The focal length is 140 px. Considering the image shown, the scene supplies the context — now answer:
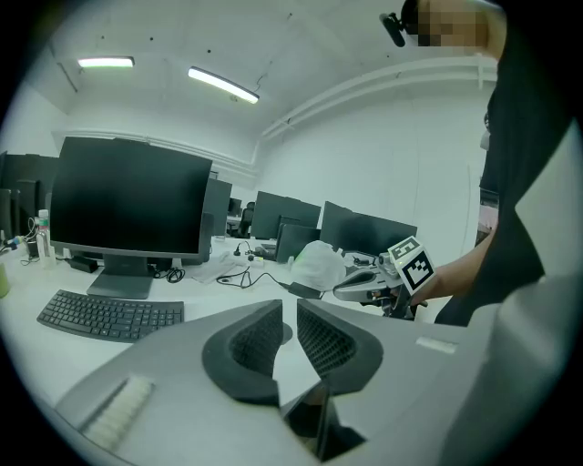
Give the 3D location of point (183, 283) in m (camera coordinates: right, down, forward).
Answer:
(-0.393, 0.188, 0.409)

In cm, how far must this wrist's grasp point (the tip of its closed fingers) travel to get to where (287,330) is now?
31.6

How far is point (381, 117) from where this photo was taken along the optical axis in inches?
50.34

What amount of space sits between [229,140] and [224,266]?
319.7 cm

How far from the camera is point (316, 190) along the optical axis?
2031mm

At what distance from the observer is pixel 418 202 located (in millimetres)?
1028

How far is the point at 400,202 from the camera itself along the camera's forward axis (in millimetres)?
1167

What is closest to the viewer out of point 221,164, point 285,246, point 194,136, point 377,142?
point 285,246

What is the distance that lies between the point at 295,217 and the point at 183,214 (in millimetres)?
784

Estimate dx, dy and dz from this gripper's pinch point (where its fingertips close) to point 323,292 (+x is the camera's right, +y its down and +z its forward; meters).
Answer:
(0.137, 0.216, 0.463)

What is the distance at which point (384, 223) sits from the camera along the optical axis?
1091 mm

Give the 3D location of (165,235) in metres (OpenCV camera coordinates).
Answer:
(-0.370, 0.009, 0.321)

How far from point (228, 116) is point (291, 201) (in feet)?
10.273

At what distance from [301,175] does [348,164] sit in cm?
87.2

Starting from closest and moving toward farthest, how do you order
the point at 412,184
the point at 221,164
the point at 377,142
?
the point at 412,184, the point at 377,142, the point at 221,164

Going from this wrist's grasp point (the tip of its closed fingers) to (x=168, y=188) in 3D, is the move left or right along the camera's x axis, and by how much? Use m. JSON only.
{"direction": "left", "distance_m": 0.364}

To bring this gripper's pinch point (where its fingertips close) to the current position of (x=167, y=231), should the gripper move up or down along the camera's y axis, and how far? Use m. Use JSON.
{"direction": "up", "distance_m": 0.055}

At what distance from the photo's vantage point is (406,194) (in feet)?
3.665

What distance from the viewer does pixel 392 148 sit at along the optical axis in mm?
1214

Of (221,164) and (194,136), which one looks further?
(221,164)

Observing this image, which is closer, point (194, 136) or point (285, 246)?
point (285, 246)

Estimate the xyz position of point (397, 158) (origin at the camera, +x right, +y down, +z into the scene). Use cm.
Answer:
(116.1, -80.4, 117.5)

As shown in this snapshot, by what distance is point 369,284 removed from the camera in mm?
229

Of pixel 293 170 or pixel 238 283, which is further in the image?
pixel 293 170

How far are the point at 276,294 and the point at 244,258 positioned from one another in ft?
1.001

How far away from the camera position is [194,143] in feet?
7.378

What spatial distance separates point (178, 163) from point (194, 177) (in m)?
0.068
